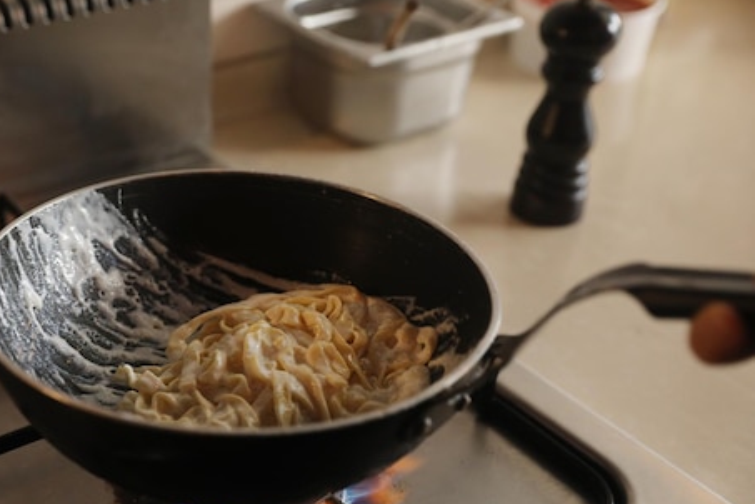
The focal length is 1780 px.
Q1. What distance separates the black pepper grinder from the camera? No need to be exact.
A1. 119 cm

